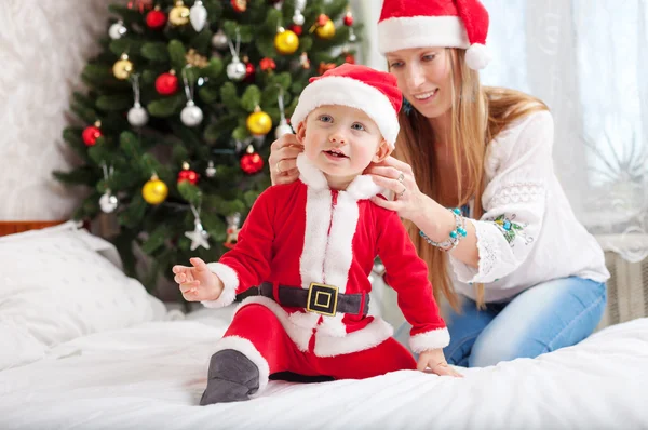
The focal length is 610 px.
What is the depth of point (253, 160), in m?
2.148
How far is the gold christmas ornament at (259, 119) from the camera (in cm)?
209.6
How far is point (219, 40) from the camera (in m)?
2.238
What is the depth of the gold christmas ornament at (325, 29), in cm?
232.6
